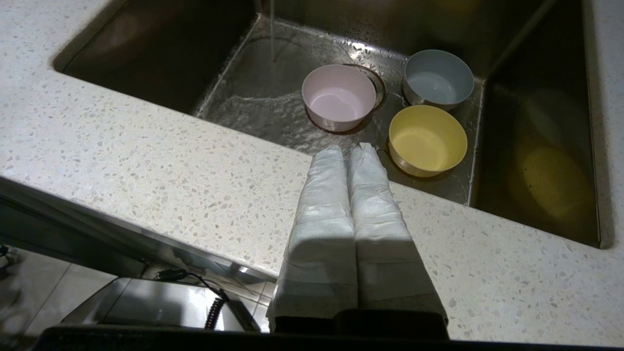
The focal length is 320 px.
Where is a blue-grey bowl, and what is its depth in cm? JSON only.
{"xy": [438, 78], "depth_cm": 58.5}
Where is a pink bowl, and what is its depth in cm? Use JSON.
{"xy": [339, 97], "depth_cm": 56.5}
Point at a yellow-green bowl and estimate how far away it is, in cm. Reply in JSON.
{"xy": [427, 140], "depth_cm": 52.4}
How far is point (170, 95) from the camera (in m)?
0.479
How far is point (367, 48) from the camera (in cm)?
63.2
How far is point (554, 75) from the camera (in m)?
0.384
